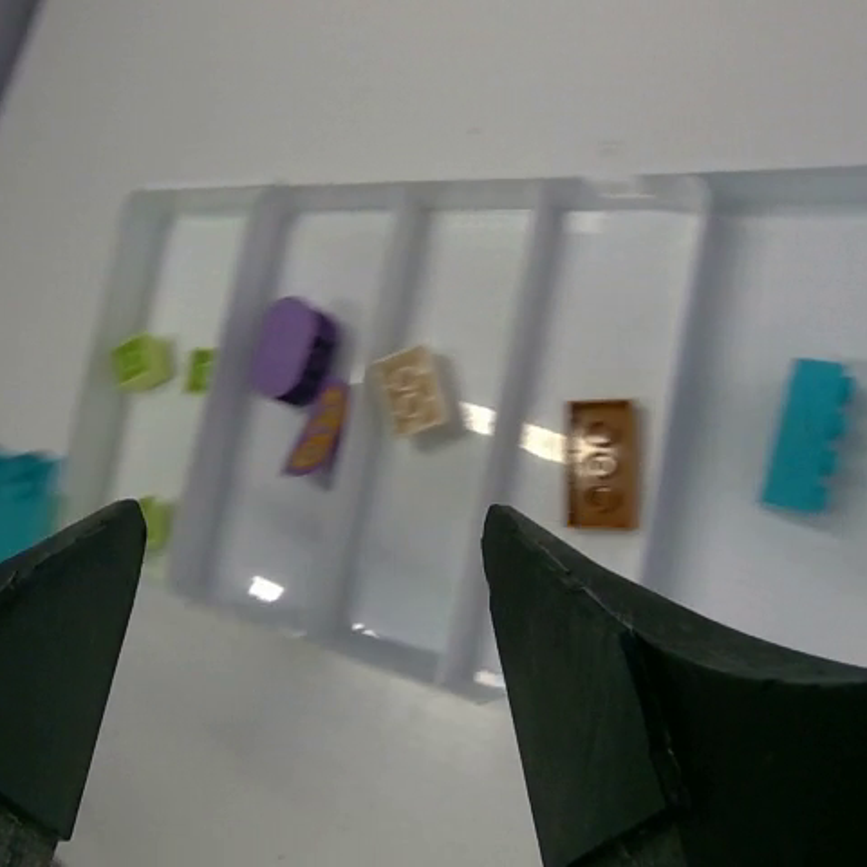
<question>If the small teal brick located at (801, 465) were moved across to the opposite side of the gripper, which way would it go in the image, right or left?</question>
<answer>Left</answer>
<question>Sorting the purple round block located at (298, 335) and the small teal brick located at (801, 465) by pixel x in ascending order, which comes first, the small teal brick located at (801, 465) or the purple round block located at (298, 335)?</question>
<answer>The purple round block</answer>
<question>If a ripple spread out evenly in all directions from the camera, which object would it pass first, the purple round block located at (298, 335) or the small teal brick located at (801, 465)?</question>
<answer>The small teal brick</answer>
